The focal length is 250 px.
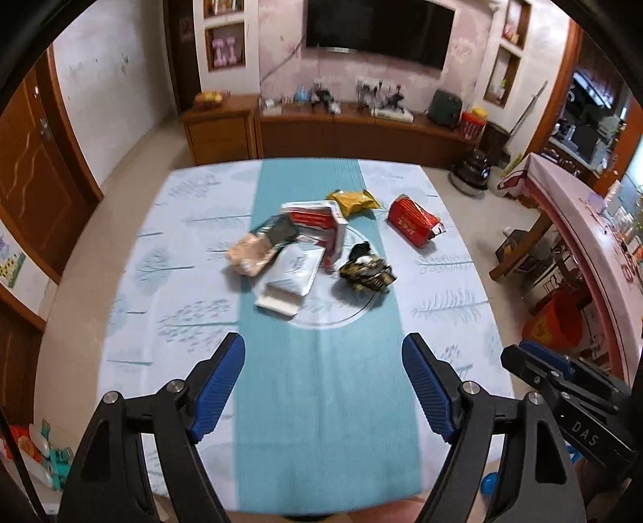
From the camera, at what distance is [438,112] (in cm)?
149.2

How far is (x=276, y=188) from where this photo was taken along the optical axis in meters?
0.47

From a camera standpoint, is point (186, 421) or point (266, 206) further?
point (266, 206)

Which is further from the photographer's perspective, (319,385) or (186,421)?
(319,385)

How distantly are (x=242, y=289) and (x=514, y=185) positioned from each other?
48.69 inches

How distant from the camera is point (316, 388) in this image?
0.28 m

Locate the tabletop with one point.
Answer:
(442,322)

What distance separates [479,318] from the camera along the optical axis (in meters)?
0.34

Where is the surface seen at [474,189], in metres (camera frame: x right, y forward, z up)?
(1.177, 1.546, 0.630)

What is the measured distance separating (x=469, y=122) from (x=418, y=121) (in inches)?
16.78

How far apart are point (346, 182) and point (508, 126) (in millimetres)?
2302

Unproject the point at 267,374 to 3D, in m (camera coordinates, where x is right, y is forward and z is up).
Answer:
(-0.064, 0.281, -0.125)

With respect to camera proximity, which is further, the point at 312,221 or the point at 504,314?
the point at 504,314

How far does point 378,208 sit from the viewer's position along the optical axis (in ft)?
1.39

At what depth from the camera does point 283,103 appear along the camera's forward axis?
151.5cm

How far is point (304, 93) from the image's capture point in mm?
1504

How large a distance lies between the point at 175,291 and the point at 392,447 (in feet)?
1.21

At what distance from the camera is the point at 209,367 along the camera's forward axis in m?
0.08
